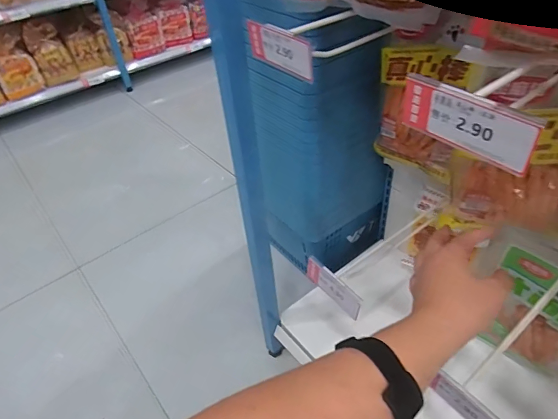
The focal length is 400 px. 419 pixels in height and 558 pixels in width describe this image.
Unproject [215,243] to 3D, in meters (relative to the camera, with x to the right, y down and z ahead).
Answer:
(-0.189, 0.100, 1.203)

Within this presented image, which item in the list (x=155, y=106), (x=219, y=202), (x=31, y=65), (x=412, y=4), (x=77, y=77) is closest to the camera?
(x=412, y=4)

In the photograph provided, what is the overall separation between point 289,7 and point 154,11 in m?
1.715

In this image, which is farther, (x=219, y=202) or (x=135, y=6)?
(x=135, y=6)

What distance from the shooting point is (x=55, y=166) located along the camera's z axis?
1896 mm

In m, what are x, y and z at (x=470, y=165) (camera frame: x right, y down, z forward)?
(0.231, -0.053, 0.486)

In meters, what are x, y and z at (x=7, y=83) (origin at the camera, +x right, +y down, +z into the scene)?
(-1.131, -0.526, 1.680)

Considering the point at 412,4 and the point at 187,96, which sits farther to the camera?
the point at 187,96

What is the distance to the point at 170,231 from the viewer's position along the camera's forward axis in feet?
4.023

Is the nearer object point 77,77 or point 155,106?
point 77,77

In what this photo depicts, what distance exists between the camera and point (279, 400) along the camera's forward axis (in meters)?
0.277

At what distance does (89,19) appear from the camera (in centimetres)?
182.6

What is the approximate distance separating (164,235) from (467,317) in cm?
100.4

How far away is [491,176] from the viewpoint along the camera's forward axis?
0.490m

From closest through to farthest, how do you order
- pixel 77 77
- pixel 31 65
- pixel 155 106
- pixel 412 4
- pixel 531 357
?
1. pixel 412 4
2. pixel 531 357
3. pixel 31 65
4. pixel 77 77
5. pixel 155 106

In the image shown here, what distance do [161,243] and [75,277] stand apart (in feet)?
0.820

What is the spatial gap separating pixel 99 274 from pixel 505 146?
3.667 feet

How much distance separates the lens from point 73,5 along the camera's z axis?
5.728 ft

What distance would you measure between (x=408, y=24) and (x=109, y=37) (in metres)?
1.837

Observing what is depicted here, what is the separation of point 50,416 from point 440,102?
104.3 cm

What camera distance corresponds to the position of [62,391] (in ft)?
3.102

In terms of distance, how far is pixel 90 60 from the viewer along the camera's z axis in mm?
1900

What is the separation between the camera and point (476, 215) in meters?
0.536
